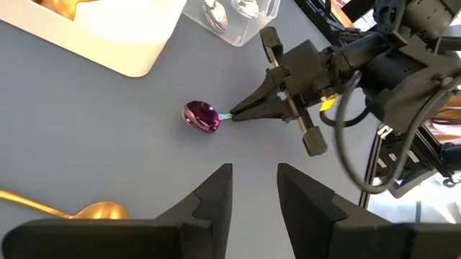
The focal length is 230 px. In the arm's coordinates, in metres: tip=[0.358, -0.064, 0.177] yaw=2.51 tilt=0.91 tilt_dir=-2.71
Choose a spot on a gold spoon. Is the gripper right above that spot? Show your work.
Gold spoon: pixel (104, 209)
Spot straight below the gripper: (154, 206)
Gap right in the picture ~ -0.047 m
Gap up in the picture ~ -0.006 m
Picture right, in the arm's axes = (cos(yaw), sin(yaw)) = (cos(2.51), sin(2.51)) = (-0.807, 0.590)
Picture up, in the arm's axes = (-sin(yaw), cos(yaw)) = (-0.590, -0.807)
Move = gap right * picture right + gap up * picture up = -0.047 * (-0.807, 0.590) + (-0.006) * (-0.590, -0.807) = (0.041, -0.023) m
New position = tip + move = (0.358, -0.064) + (0.041, -0.023) = (0.399, -0.087) m
Distance to move = sqrt(0.041**2 + (-0.023)**2) = 0.047 m
Lined up (within 0.02 m)? 0.047 >= 0.02, so no
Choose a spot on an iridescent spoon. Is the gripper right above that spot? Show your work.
Iridescent spoon: pixel (200, 116)
Spot straight below the gripper: (154, 206)
Gap right in the picture ~ 0.034 m
Gap up in the picture ~ 0.104 m
Picture right, in the arm's axes = (cos(yaw), sin(yaw)) = (cos(2.51), sin(2.51)) = (-0.807, 0.590)
Picture up, in the arm's axes = (-sin(yaw), cos(yaw)) = (-0.590, -0.807)
Move = gap right * picture right + gap up * picture up = 0.034 * (-0.807, 0.590) + 0.104 * (-0.590, -0.807) = (-0.089, -0.064) m
New position = tip + move = (0.358, -0.064) + (-0.089, -0.064) = (0.269, -0.128) m
Distance to move = sqrt((-0.089)**2 + (-0.064)**2) = 0.110 m
Lined up (within 0.02 m)? 0.110 >= 0.02, so no
